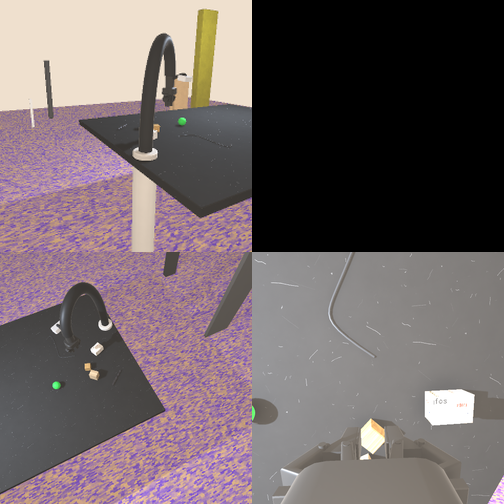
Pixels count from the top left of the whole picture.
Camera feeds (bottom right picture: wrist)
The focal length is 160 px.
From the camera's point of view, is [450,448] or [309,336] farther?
[450,448]

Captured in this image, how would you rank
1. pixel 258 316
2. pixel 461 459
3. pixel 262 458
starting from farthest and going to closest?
pixel 461 459 → pixel 262 458 → pixel 258 316

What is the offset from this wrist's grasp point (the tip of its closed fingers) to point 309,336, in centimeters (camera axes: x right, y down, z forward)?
(-9.9, -10.9, 11.3)

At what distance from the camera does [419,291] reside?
237mm

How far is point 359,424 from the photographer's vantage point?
0.267 meters

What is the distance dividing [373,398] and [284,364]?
148mm

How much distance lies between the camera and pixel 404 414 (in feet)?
0.881

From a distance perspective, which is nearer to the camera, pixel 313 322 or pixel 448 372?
pixel 313 322

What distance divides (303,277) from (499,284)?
11.56 inches

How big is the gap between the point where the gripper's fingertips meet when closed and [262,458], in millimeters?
255

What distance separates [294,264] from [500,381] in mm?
370

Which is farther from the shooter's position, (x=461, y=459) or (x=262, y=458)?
(x=461, y=459)

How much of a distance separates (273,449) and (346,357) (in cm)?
19.8

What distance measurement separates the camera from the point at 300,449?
26.8cm

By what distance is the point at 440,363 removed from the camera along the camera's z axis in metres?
0.258

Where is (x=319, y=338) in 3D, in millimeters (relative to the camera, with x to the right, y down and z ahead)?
(-89, -59, 240)

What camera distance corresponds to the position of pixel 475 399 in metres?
0.272

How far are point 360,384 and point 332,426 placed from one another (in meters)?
0.086

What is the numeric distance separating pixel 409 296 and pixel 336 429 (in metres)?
0.243

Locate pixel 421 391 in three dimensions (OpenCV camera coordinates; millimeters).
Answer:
(73, 22, 263)

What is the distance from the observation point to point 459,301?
243 millimetres

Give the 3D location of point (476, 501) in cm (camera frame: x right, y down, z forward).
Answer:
(19.2, 24.2, 30.8)

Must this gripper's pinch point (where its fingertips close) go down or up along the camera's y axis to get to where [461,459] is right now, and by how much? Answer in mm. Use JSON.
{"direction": "down", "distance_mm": 103}

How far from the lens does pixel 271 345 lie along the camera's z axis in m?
0.237

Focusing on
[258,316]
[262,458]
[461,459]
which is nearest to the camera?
[258,316]

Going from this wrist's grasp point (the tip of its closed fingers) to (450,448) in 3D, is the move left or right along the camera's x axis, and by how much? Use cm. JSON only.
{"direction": "right", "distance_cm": 13.5}

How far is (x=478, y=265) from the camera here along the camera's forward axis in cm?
23.6
